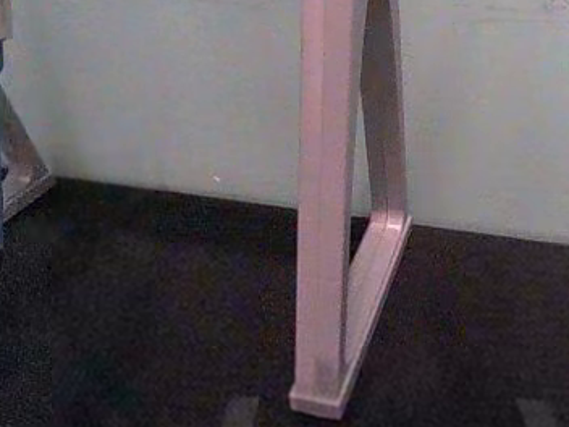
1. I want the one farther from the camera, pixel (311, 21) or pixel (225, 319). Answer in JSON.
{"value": "pixel (225, 319)"}
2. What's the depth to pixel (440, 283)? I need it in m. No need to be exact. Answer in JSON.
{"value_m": 0.37}
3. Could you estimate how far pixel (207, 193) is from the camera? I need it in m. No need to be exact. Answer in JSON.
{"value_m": 0.49}
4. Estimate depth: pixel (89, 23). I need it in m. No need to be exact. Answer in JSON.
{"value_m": 0.45}
